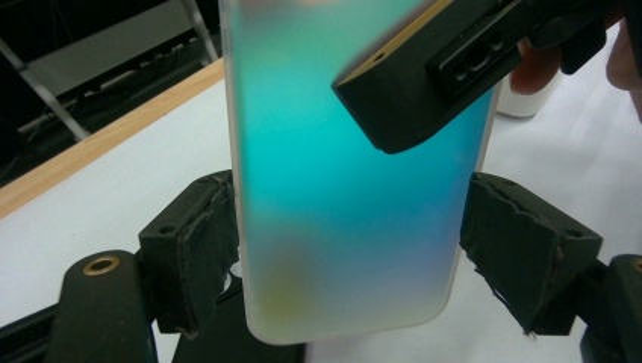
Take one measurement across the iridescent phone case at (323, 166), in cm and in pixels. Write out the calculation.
Real size ≈ 7.3 cm
Endpoints: (235, 173), (479, 154)
Apparent size = √((479 − 235)² + (173 − 154)²) = 245 px
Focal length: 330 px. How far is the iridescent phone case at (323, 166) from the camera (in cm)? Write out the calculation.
Distance from the camera = focal length × real size / apparent size = 330 × 7.3 / 245 = 9.8 cm
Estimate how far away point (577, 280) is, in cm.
7.0
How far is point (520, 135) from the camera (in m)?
0.278
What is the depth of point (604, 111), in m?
0.282
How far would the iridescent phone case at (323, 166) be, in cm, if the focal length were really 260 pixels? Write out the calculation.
Distance from the camera = focal length × real size / apparent size = 260 × 7.3 / 245 = 7.7 cm
